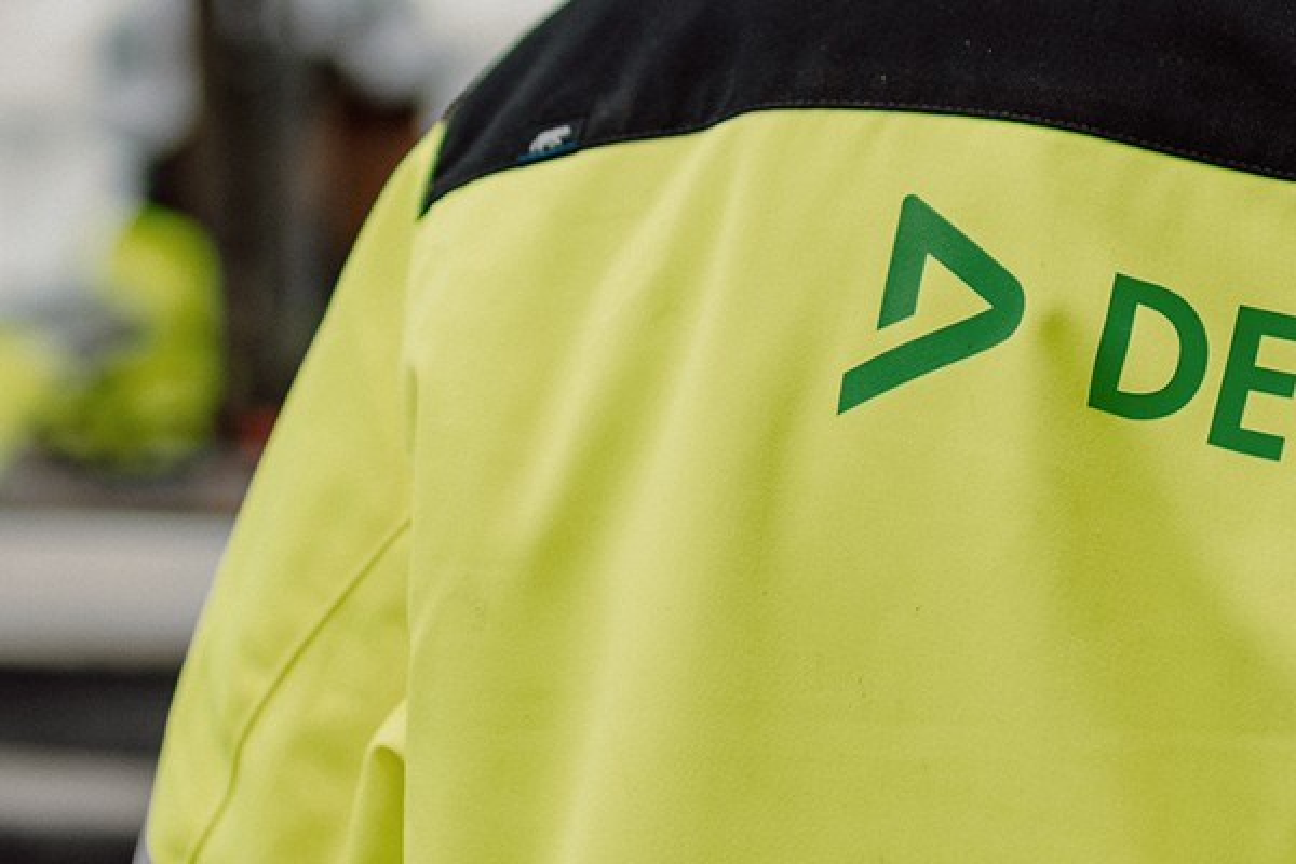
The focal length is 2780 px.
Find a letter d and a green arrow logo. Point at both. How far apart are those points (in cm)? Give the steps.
Letter d: pixel (1119, 353), depth ≈ 108.4 cm
Green arrow logo: pixel (903, 305), depth ≈ 110.4 cm
Difference across the image ≈ 8.5 cm
Depth difference = 110.4 - 108.4 = 2.0 cm
Straight-line distance = √(difference across the image² + depth difference²) = √(8.5² + 2.0²) = 8.7 cm
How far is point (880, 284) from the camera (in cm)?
110.7
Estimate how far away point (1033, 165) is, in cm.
109.6
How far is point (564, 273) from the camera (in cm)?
116.5
